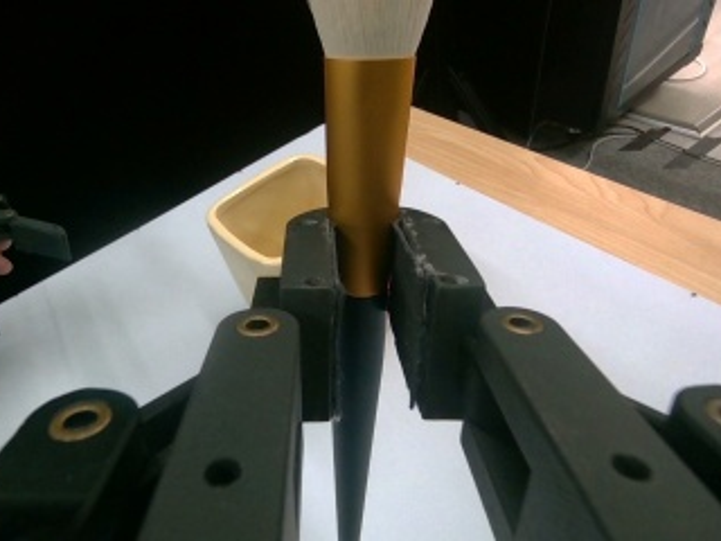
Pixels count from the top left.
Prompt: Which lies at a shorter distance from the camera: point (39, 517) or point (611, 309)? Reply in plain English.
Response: Point (39, 517) is closer.

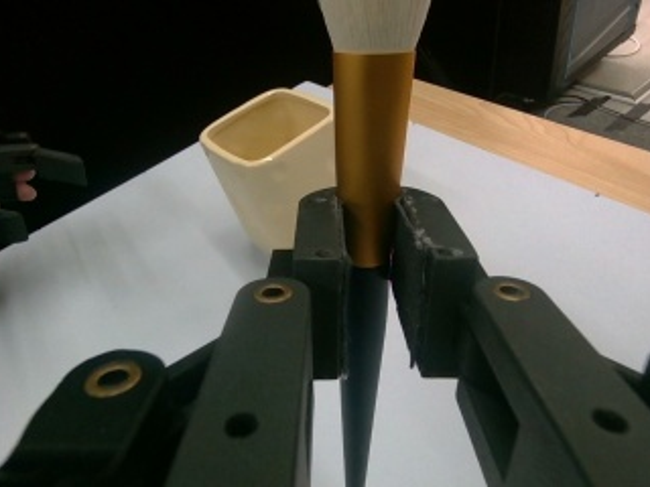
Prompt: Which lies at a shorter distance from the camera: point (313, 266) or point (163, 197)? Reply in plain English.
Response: Point (313, 266) is closer.

